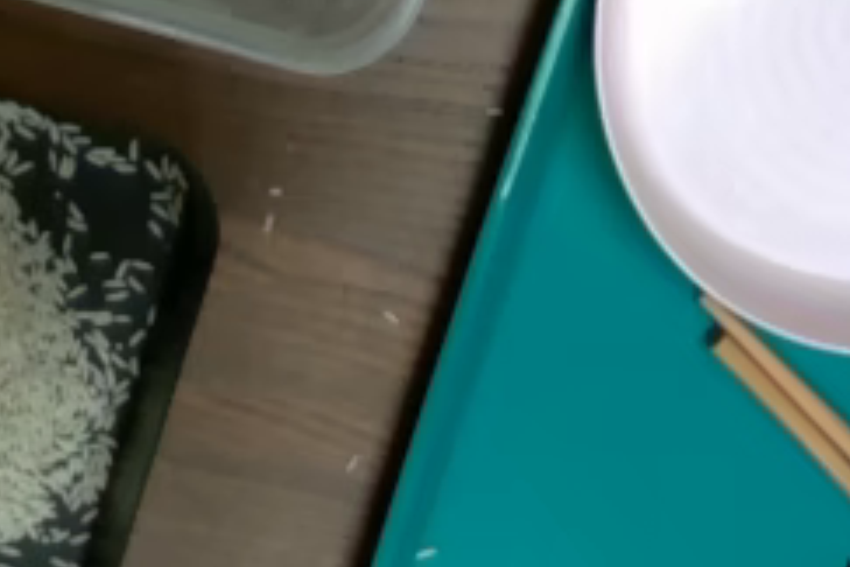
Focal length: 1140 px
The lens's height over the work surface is thirty-two centimetres.
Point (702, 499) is zero centimetres above the work surface.
